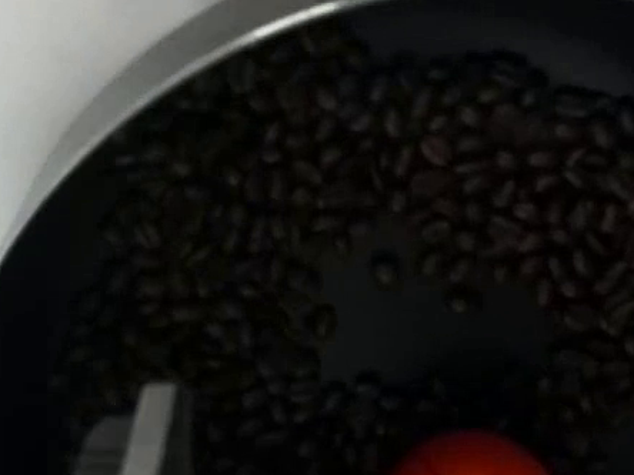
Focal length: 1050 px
the depth at pixel (199, 360), in mm?
Pixel (199, 360) is at a depth of 344 mm.
is the camera less than 500 mm away from pixel (437, 100)
(Y/N)
Y
If you stretched a string from pixel (249, 70) straight to pixel (74, 60), how long would it be, in mm?
The Euclidean distance from pixel (249, 70) to pixel (74, 60) measures 53 mm.
Let me know the depth of pixel (424, 347). Report lengths in mm.
The camera sees pixel (424, 347) at a depth of 354 mm.
Find the distance between pixel (199, 360) and pixel (437, 100). Report lengths in mm.
The direct distance between pixel (199, 360) and pixel (437, 100) works out to 114 mm.
Tell me the distance between the camera and pixel (74, 60). Report lengths in mm.
Pixel (74, 60) is at a depth of 314 mm.
Along the viewing direction, how far away is pixel (249, 70), in mm?
The distance between the lens and pixel (249, 70) is 310 mm.
